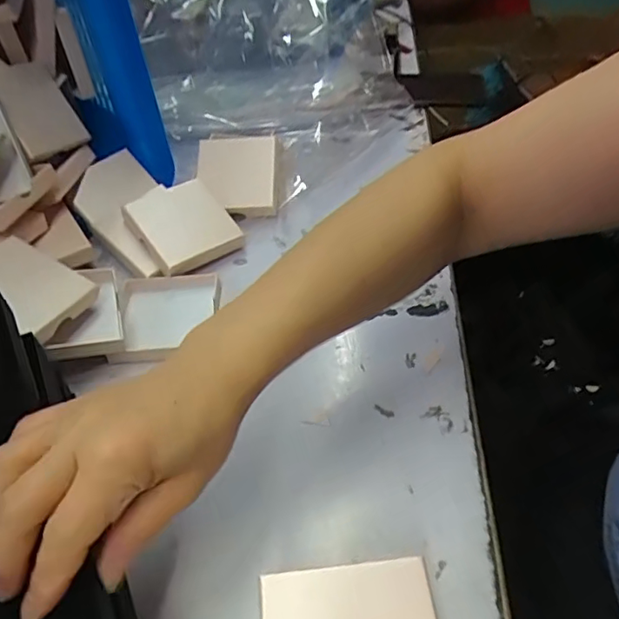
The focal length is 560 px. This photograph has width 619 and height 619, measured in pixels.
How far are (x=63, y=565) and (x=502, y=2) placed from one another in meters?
1.92

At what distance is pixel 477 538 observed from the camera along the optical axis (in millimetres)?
318

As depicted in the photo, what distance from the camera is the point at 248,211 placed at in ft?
1.74

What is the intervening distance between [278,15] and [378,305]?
463 millimetres

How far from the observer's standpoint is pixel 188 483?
254 mm

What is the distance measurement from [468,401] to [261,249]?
0.23 metres

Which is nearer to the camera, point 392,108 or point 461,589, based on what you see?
point 461,589

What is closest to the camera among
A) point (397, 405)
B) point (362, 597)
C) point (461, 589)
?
point (362, 597)

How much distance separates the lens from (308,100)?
62.5cm

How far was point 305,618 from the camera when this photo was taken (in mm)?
252

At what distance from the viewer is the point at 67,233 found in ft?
1.61

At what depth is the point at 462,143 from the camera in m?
0.33

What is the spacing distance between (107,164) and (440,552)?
435 mm

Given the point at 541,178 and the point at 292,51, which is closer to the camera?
the point at 541,178

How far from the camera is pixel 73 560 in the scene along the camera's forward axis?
22.9 centimetres

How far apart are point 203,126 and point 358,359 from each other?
13.04 inches

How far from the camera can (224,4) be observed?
2.072ft

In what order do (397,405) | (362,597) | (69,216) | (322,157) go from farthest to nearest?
1. (322,157)
2. (69,216)
3. (397,405)
4. (362,597)

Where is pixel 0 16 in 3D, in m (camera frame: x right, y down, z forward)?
(-0.236, -0.224, 0.428)

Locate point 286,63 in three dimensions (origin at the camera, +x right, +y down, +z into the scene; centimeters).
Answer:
(-2.6, -28.0, 63.9)

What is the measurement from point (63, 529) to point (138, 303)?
253 mm

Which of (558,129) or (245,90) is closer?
(558,129)

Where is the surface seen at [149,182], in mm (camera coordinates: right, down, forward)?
(-155, -123, 542)
